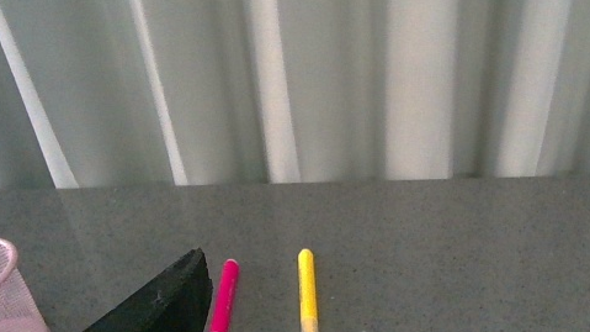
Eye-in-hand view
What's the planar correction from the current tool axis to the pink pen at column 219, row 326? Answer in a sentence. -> Go 13.6 centimetres to the left and 28.2 centimetres down.
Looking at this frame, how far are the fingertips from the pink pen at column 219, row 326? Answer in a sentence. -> The gap is 38.7 centimetres.
